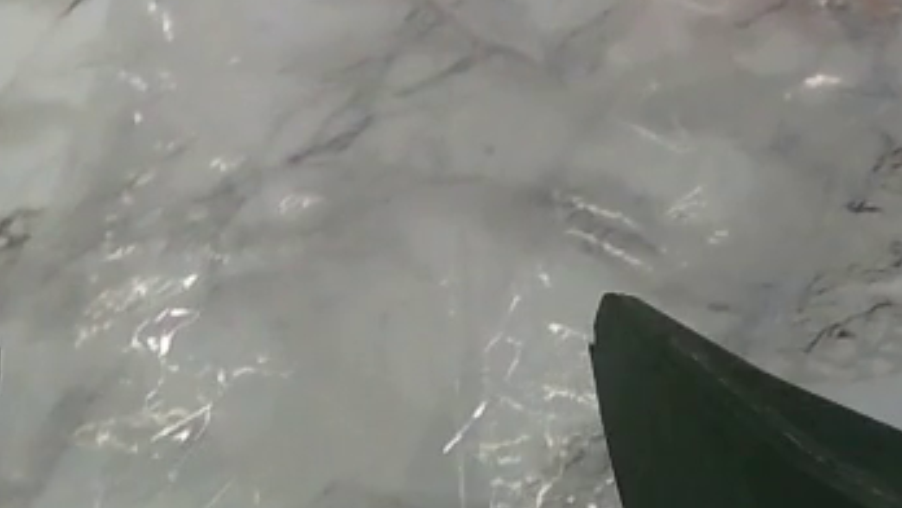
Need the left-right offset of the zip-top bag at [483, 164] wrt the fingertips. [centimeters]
5.5 cm to the right.

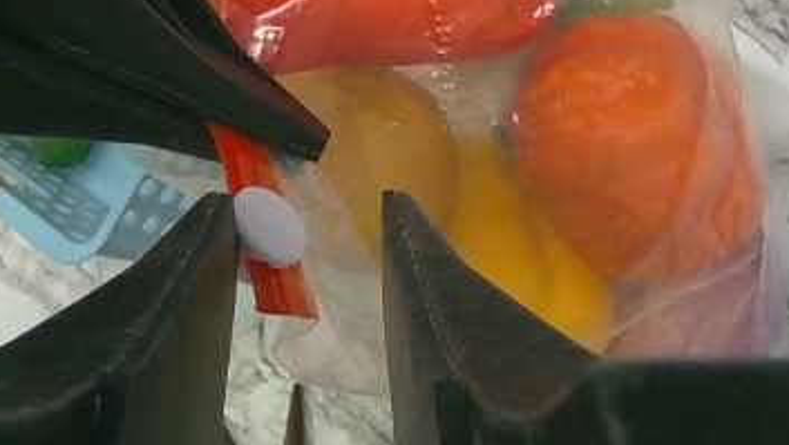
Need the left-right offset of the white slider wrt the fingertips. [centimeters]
0.8 cm to the left.

